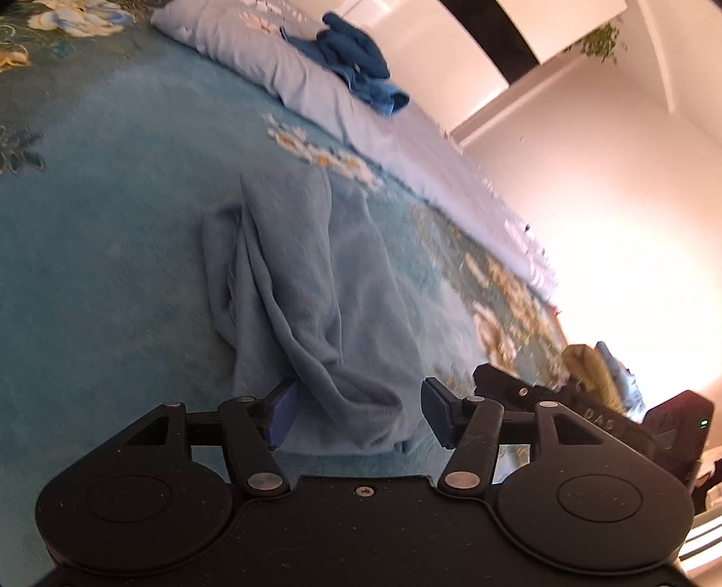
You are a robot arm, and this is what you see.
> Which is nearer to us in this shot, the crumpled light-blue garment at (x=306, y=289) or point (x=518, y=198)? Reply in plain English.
Of the crumpled light-blue garment at (x=306, y=289) and point (x=518, y=198), nearest the camera position is the crumpled light-blue garment at (x=306, y=289).
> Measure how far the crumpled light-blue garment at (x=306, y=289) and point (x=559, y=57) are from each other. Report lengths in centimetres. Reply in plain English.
distance from the crumpled light-blue garment at (x=306, y=289) to point (x=559, y=57) is roughly 422.5 cm
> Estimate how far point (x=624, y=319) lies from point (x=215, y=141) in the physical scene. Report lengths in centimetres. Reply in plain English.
distance from point (x=215, y=141) to point (x=624, y=319) is roughly 241.4 cm
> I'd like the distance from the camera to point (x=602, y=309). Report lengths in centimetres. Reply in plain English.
From where the picture was taken, point (x=602, y=309) is about 192.2 cm away.
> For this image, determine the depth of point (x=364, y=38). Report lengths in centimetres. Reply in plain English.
The estimated depth of point (x=364, y=38) from the camera is 58.2 cm.
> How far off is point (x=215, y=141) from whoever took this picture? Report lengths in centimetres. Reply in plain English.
The camera's distance to point (x=215, y=141) comes out to 28.6 cm.
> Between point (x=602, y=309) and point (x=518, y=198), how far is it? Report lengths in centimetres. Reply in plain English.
The vector from point (x=518, y=198) to point (x=602, y=309) has a length of 130.9 cm.
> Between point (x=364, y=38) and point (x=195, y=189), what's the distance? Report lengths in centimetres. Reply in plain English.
The vector from point (x=364, y=38) to point (x=195, y=189) has a length of 61.8 cm.
